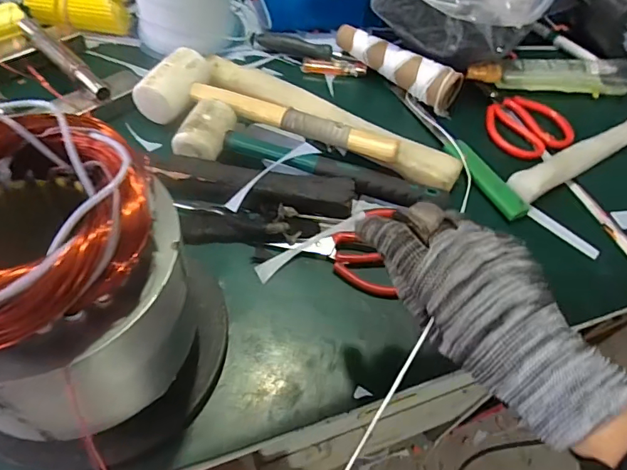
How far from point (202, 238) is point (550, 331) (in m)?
0.300

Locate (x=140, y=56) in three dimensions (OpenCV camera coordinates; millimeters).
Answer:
(-239, -246, 636)

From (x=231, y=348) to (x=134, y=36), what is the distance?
18.66 inches

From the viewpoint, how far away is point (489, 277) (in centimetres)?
25.6

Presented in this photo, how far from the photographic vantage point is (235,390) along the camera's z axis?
1.210 feet

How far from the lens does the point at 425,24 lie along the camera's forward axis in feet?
1.798

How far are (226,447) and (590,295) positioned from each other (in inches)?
14.53

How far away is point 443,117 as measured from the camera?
0.569 m

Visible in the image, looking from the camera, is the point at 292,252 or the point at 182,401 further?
the point at 292,252

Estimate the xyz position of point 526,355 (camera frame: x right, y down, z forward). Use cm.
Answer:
(11.3, 6.4, 24.5)

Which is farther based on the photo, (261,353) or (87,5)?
(87,5)

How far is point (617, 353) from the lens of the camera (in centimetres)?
119.0

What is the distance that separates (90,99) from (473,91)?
18.78 inches

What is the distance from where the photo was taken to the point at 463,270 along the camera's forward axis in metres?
0.256

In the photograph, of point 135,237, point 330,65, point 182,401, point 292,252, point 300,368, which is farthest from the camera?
point 330,65

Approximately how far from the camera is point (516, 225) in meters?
0.484

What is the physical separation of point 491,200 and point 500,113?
15.1 cm

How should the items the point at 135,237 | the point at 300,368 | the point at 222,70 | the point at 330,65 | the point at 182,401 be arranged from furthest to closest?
the point at 330,65
the point at 222,70
the point at 300,368
the point at 182,401
the point at 135,237

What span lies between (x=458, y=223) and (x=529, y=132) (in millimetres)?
339

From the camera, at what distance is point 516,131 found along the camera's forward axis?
55.9 centimetres

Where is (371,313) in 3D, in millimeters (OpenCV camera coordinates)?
(52, 70, 410)

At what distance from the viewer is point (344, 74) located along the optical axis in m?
0.614
